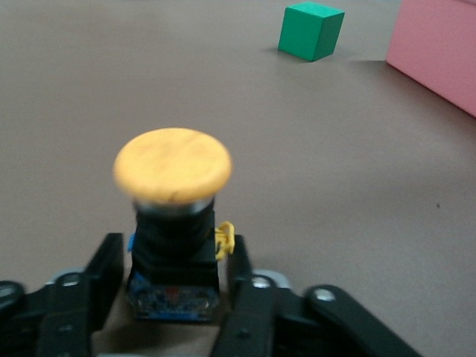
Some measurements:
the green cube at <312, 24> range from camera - 15 inches
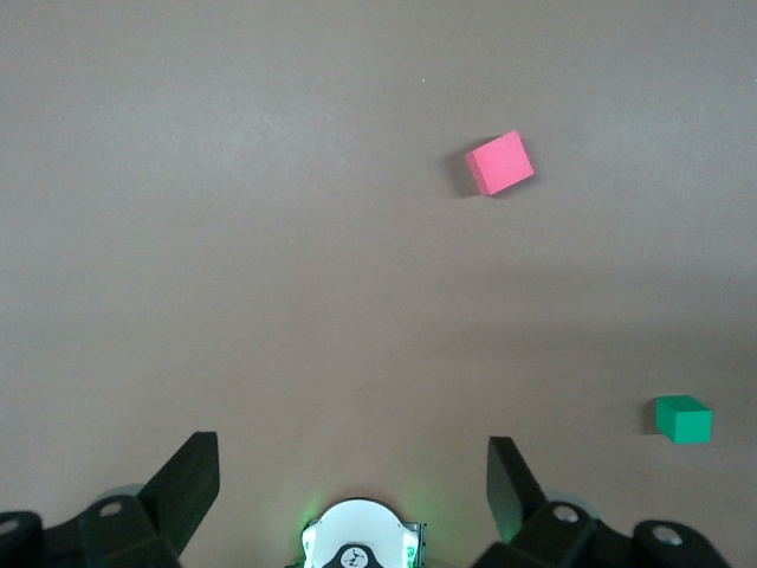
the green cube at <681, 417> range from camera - 25 inches
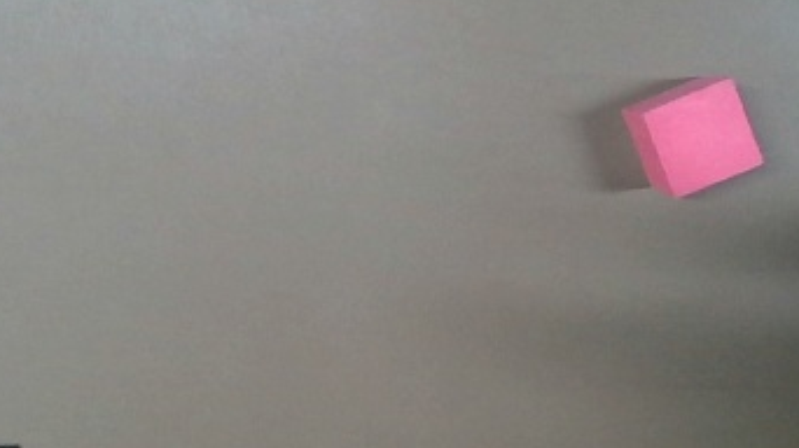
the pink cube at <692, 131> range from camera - 22 inches
